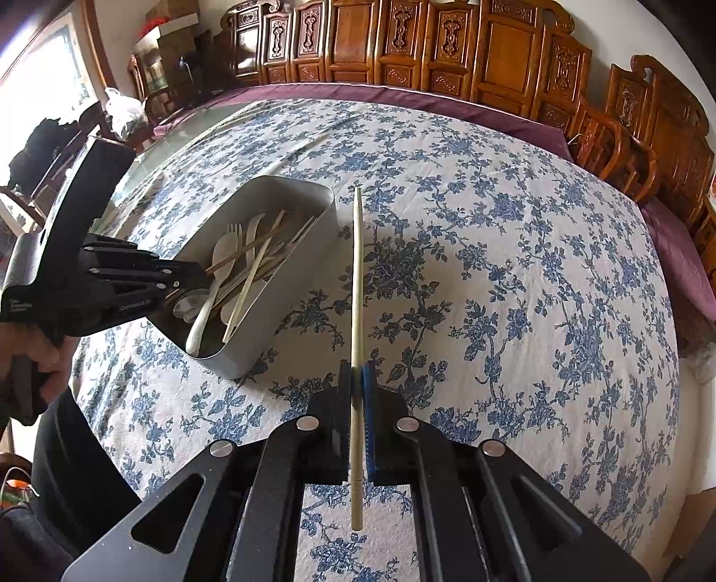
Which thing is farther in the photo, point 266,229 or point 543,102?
point 543,102

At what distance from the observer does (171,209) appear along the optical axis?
0.371 meters

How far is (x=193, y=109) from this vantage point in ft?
3.535

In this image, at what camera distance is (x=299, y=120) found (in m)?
0.502

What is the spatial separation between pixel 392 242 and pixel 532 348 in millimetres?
184

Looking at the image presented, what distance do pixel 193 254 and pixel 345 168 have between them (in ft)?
0.820

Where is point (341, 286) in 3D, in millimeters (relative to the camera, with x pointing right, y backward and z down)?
(-15, -269, -16)

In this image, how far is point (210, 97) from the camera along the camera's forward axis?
119.5cm

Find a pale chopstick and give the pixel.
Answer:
(356,287)

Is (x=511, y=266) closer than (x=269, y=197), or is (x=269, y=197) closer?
(x=511, y=266)

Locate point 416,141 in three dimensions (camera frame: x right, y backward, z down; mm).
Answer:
(106, -419, -283)

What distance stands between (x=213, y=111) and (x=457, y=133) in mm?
777

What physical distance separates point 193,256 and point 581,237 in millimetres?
505

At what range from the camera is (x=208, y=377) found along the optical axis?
0.226 meters

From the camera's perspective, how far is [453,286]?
262mm

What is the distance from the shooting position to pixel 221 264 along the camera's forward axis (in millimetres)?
264

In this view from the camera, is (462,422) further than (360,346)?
Yes

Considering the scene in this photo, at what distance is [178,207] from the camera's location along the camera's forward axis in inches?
14.63
